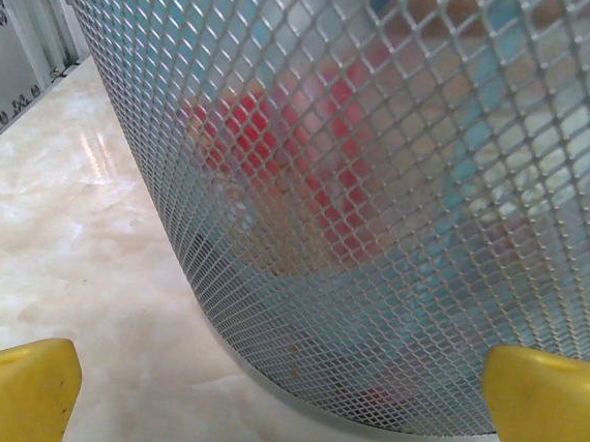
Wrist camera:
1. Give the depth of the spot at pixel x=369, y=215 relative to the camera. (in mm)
80
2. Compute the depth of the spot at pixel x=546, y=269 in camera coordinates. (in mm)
82
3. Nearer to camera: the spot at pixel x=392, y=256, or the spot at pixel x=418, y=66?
spot at pixel x=418, y=66
